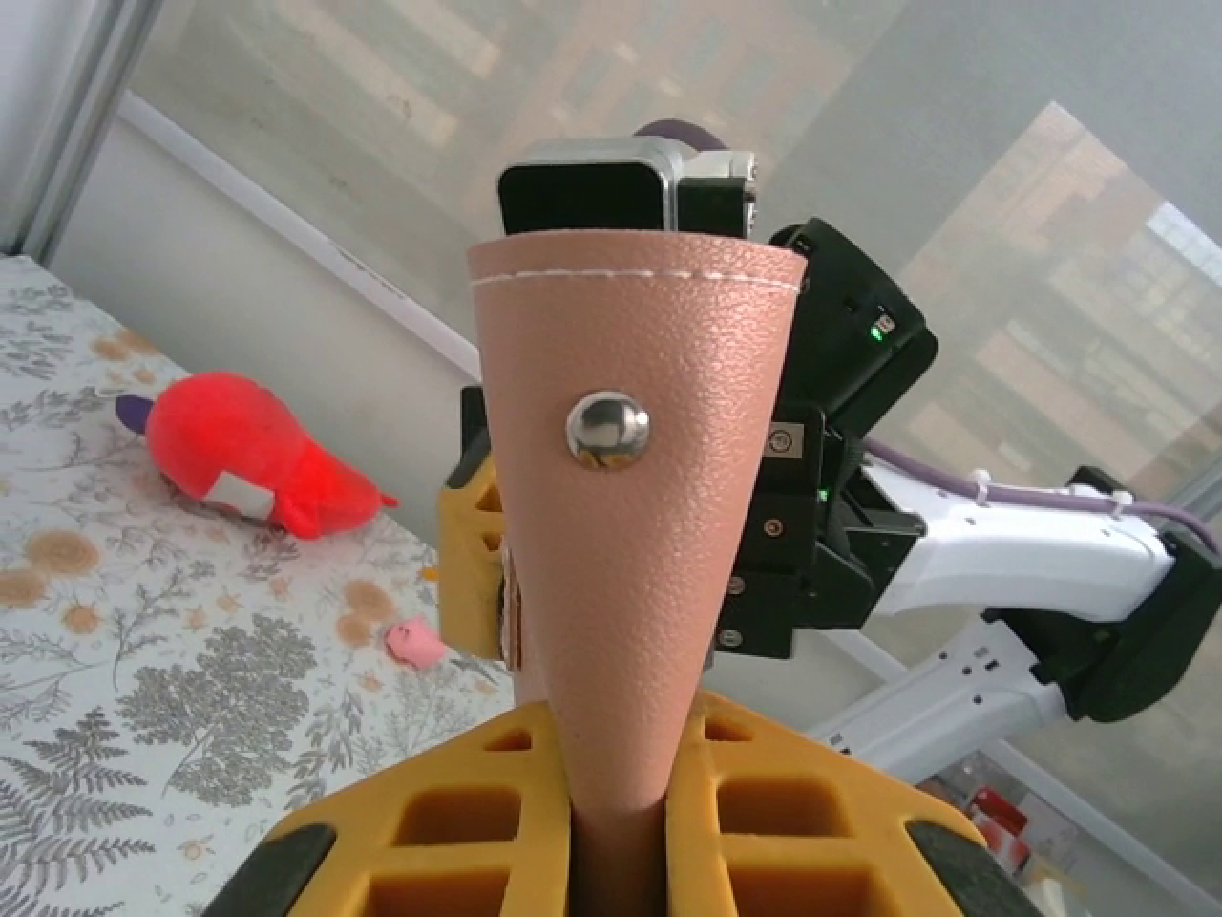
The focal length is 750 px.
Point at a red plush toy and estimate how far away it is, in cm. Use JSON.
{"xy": [226, 440], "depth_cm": 54.5}
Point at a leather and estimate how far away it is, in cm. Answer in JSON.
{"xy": [673, 319], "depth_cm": 6.0}
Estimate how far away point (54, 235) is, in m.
0.743
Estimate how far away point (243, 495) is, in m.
0.569
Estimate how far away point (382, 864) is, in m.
0.058
